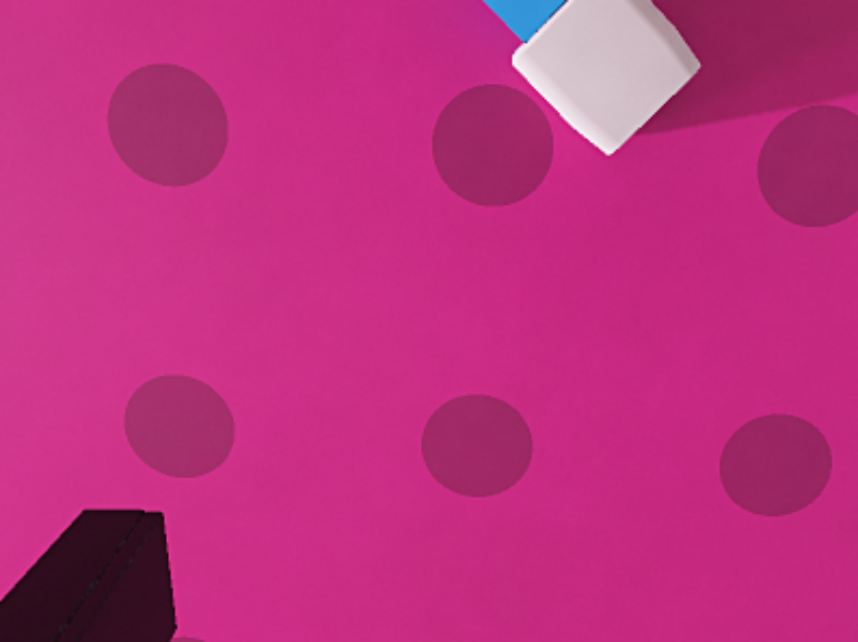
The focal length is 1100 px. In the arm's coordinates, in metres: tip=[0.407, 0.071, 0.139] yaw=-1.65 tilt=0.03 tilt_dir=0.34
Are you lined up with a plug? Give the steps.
Plug: pixel (578, 29)
Going straight down, the gripper lands at: (596, 357)
Error right in the picture ≈ -0.004 m
Error up in the picture ≈ 0.051 m
Picture right, in the arm's axes = (cos(yaw), sin(yaw)) = (cos(-1.65), sin(-1.65)) = (-0.079, -0.997)
Picture up, in the arm's axes = (-sin(yaw), cos(yaw)) = (0.997, -0.079)
Move = error right × picture right + error up × picture up = -0.004 × (-0.079, -0.997) + 0.051 × (0.997, -0.079) = (0.051, 0.000) m
New position = tip + move = (0.407, 0.071) + (0.051, 0.000) = (0.458, 0.071) m
Distance to move = √(0.051² + 0.000²) = 0.051 m
Lined up (within 0.02 m)? 0.051 ≥ 0.02, so no
